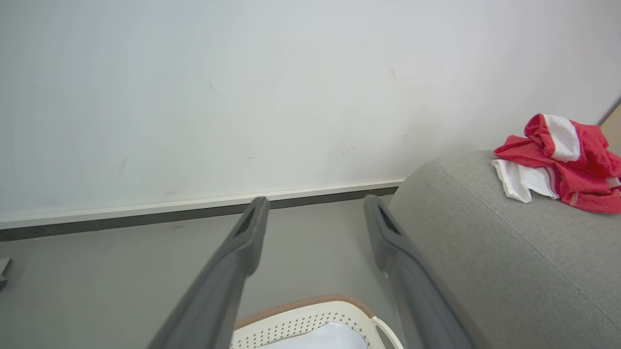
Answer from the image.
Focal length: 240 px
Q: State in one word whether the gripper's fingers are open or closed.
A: Open
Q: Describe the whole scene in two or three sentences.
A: A gripper with two dark grey fingers points into a room with a plain pale wall and a smooth grey floor. A light-coloured basket with a white item in it sits at the bottom of the view, partly cut off. On the right, a red and white cloth item lies on top of a grey upholstered piece of furniture.
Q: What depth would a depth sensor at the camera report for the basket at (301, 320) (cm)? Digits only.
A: 42.6
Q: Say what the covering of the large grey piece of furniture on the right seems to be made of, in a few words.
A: Woven grey fabric
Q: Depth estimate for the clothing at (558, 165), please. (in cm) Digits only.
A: 38.1
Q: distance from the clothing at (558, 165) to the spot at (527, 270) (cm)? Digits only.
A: 18.9
